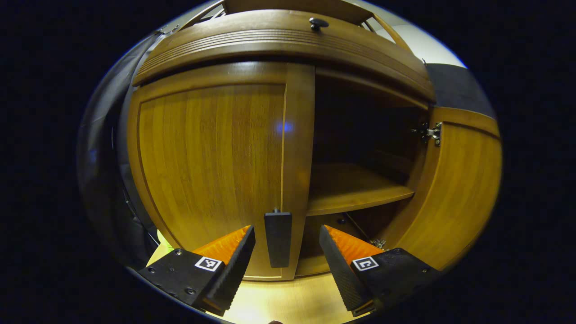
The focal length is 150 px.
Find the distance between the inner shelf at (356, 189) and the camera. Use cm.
Roughly 23.7 cm from the viewpoint.
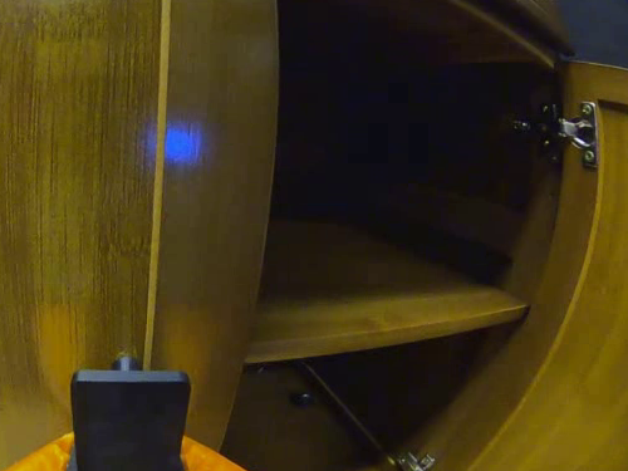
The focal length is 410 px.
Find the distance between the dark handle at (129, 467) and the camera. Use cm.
Roughly 9.0 cm from the viewpoint.
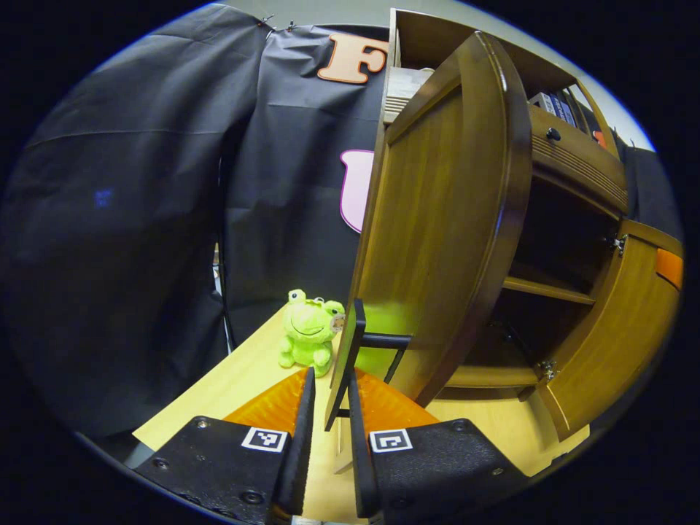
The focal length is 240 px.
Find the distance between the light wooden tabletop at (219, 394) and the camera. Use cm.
Roughly 39.0 cm from the viewpoint.
